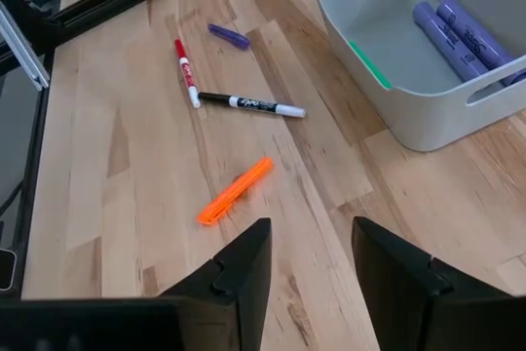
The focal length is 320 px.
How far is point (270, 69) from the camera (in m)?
0.370
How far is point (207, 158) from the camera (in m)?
0.333
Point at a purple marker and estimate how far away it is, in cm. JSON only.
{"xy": [469, 66], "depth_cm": 27.0}
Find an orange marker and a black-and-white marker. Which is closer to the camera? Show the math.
Orange marker: pixel (215, 210), depth ≈ 28.8 cm
Black-and-white marker: pixel (228, 100), depth ≈ 35.1 cm
Compare the depths: 28.8 < 35.1
Answer: orange marker
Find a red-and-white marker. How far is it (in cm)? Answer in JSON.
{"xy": [187, 72], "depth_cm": 39.7}
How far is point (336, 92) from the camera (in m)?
0.325
